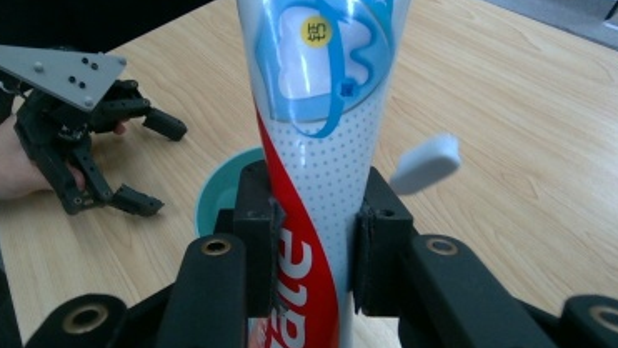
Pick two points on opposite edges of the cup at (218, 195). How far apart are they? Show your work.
True size ≈ 5.9 cm
Edges: (196, 233), (245, 150)
Size in pixels = √((245 − 196)² + (233 − 150)²) = 96 px
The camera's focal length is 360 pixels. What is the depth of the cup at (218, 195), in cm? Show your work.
Distance from the camera = focal length × true size ÷ size in pixels = 360 × 5.9 ÷ 96 = 22.1 cm
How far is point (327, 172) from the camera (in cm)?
7.6
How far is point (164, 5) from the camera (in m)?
1.135
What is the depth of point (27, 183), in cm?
30.4
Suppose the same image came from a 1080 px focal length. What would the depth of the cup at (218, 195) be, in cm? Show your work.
Distance from the camera = focal length × true size ÷ size in pixels = 1080 × 5.9 ÷ 96 = 66.4 cm
